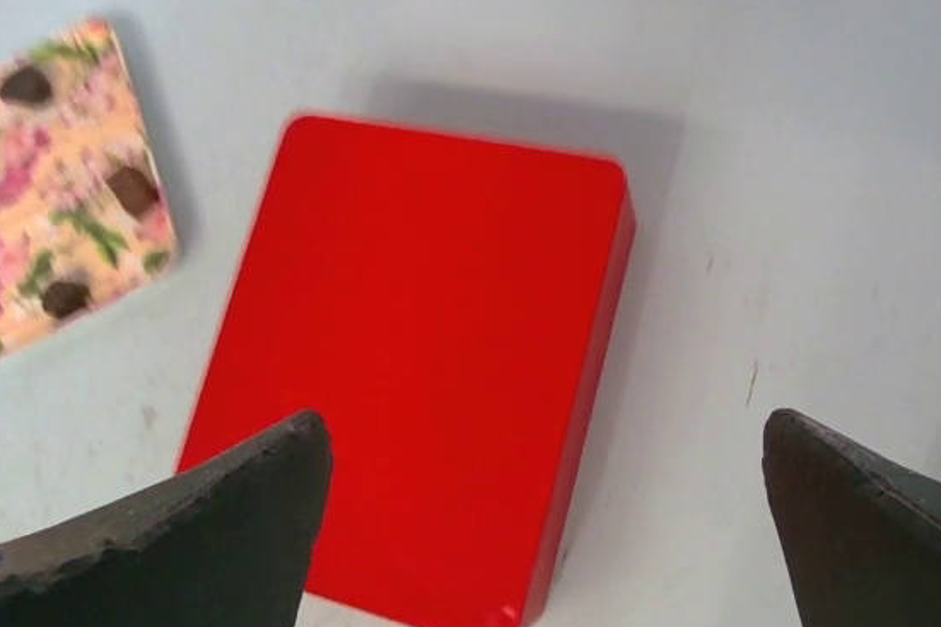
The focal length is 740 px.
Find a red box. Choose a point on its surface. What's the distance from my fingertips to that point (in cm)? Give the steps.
Where the fingertips would meet: pixel (542, 424), depth ~ 14.9 cm
Red box: pixel (420, 316), depth ~ 36.9 cm
Forward = object depth - fingertip depth = 36.9 - 14.9 = 22.0 cm
Right of the fingertips ~ -6.2 cm
Down from the fingertips ~ -2.7 cm
Straight-line distance = sqrt(forward**2 + right**2 + down**2) = sqrt(22.0**2 + (-6.2)**2 + (-2.7)**2) = 23.0 cm
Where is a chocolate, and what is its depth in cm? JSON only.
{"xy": [130, 181], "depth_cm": 48.5}
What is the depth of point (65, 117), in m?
0.521
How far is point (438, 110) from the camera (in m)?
0.469
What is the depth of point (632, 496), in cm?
40.1
